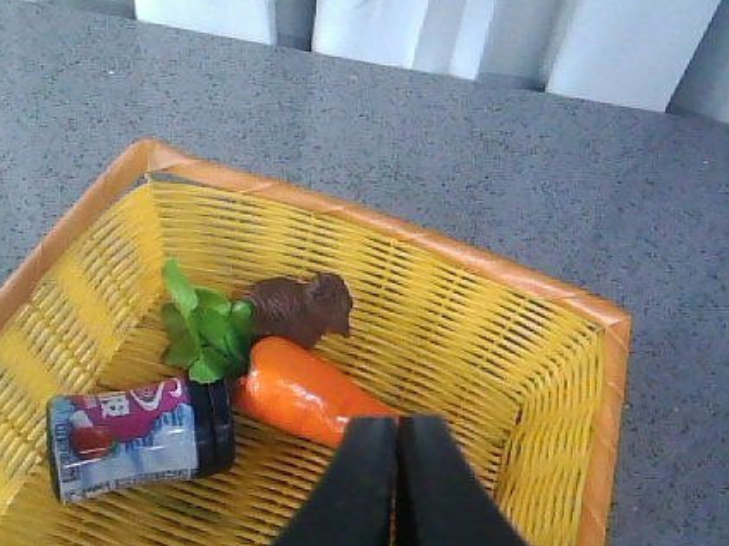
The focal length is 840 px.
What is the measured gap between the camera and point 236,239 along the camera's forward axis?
468 mm

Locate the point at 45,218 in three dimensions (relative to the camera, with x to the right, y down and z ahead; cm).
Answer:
(-18.7, -3.2, 50.8)

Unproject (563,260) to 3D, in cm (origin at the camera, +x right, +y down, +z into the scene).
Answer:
(13.0, -0.8, 55.2)

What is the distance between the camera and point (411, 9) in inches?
23.81

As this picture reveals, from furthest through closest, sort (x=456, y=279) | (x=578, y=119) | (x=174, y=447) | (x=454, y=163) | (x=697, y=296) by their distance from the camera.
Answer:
(x=578, y=119)
(x=454, y=163)
(x=697, y=296)
(x=456, y=279)
(x=174, y=447)

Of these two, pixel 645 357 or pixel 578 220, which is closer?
pixel 645 357

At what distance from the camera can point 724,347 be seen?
52.5 centimetres

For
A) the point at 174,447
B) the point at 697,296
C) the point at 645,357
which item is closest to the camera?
the point at 174,447

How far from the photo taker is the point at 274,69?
0.622 meters

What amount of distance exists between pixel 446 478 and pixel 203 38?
58.5cm

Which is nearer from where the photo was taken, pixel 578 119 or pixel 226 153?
pixel 226 153

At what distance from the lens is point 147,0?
623mm

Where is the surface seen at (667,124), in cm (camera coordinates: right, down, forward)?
(23.6, -11.6, 65.2)

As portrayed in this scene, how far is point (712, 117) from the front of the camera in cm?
67.1

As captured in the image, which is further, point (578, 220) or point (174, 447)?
point (578, 220)

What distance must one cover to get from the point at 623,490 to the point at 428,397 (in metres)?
0.116

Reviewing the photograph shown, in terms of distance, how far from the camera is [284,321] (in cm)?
43.0

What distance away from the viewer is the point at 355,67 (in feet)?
2.091

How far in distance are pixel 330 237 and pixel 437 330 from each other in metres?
0.079

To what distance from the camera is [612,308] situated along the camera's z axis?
452 millimetres

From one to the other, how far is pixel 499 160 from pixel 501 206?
4.4 centimetres

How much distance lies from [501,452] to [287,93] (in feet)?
0.991

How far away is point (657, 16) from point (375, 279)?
0.299m
